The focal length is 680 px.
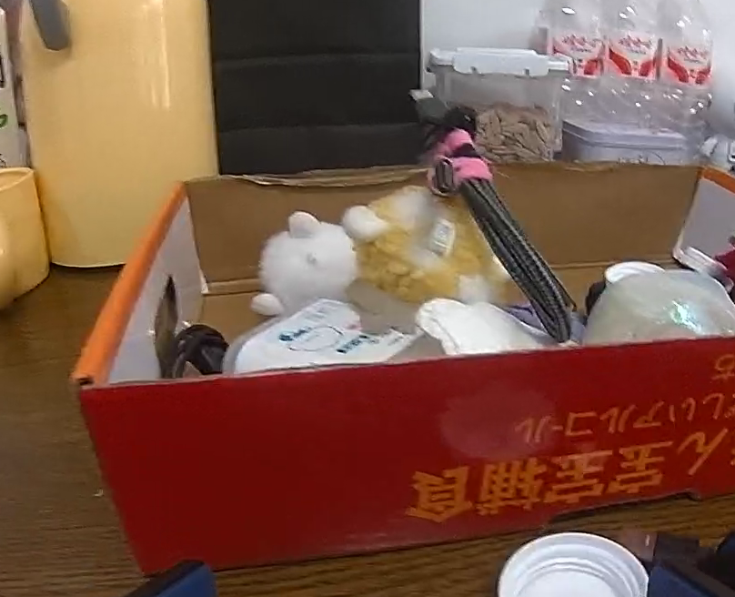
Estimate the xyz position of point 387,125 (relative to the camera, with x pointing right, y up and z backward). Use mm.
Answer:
(15, 150, -576)

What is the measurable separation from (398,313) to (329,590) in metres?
0.106

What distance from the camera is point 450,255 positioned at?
0.802ft

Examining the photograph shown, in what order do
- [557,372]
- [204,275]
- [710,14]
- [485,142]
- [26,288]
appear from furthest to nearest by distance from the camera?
[710,14] > [485,142] > [26,288] > [204,275] > [557,372]

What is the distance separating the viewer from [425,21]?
0.652 meters

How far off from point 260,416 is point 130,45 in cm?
33.5

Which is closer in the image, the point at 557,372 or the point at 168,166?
the point at 557,372

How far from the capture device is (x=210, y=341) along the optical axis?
268mm

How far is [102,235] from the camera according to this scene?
17.55 inches

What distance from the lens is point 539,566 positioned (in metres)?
0.177

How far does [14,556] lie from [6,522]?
0.068 ft

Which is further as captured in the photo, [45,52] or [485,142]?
[485,142]

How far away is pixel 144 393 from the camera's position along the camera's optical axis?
0.166m

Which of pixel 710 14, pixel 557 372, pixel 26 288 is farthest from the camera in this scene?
pixel 710 14

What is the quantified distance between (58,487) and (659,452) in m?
0.221

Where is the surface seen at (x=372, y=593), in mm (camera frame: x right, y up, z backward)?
(0, -87, -189)

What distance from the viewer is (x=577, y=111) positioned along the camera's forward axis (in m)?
0.638

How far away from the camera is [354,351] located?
0.232 metres

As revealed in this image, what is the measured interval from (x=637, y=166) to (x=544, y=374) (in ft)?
0.894

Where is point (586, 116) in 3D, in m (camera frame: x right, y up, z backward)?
(0.210, 0.185, -0.632)

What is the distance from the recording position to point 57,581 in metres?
0.195

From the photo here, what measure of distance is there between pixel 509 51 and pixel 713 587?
61.3 centimetres
